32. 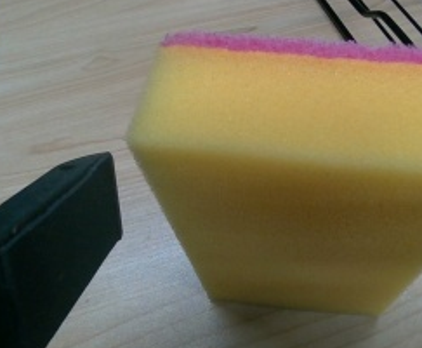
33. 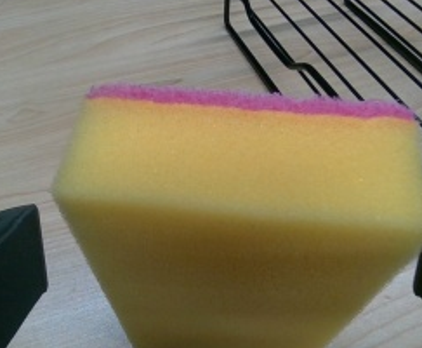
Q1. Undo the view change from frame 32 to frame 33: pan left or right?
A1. left

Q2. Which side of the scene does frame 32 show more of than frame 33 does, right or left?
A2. left

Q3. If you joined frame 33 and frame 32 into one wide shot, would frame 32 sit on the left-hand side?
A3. yes

